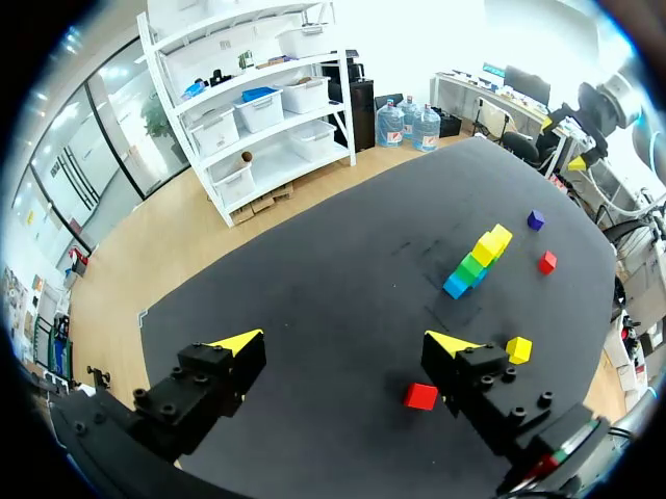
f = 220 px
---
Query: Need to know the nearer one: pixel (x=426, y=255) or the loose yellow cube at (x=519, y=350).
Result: the loose yellow cube at (x=519, y=350)
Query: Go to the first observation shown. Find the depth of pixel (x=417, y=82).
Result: 183 cm
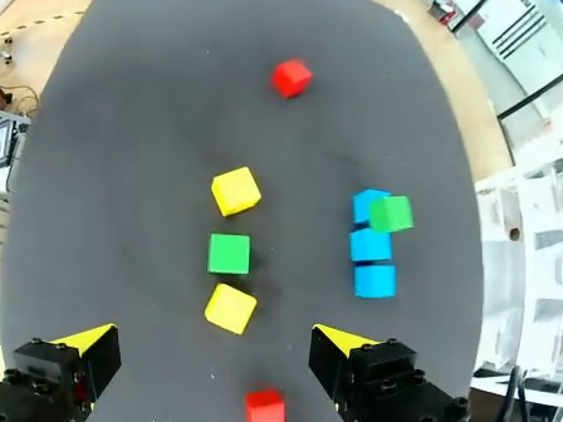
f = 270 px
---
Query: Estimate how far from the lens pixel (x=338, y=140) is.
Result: 29 cm
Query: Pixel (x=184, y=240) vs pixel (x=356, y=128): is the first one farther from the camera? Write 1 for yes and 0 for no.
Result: 0
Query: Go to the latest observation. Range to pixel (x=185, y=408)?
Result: 18 cm
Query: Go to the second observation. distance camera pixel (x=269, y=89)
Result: 28 cm
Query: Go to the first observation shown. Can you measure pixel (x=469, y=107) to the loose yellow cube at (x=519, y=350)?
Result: 326 cm
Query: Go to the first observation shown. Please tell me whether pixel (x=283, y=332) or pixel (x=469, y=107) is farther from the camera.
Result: pixel (x=469, y=107)
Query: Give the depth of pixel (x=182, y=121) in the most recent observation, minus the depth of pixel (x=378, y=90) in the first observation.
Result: -149 cm
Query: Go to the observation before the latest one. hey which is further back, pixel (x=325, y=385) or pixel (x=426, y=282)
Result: pixel (x=426, y=282)
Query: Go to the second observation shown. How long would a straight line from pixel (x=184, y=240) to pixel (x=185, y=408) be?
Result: 16 cm
